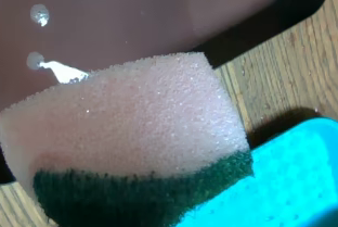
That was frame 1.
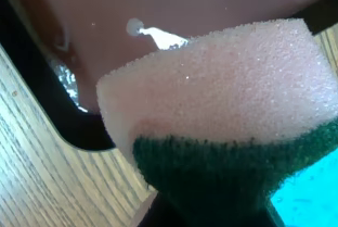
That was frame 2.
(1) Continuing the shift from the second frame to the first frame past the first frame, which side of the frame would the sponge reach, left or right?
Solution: left
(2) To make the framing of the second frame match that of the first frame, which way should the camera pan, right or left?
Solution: right
